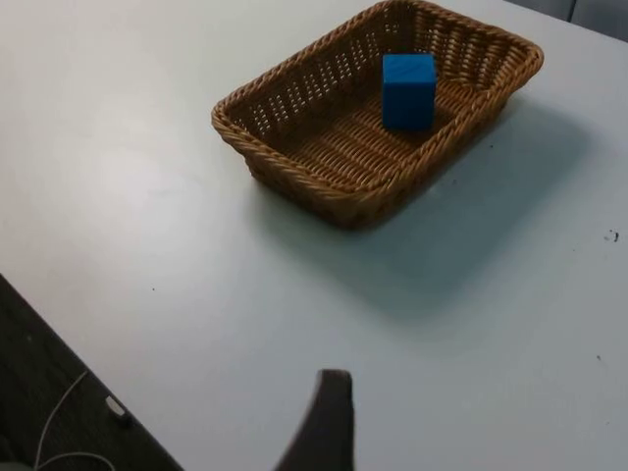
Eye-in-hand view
Pick right or left: which side of the basket at 304,125 is the blue cube at 408,88 on in the image?
[1] right
[2] left

[1]

Is the blue cube at 408,88 too broad to fit between fingers with a 3 inches opening?
[1] Yes
[2] No

[2]

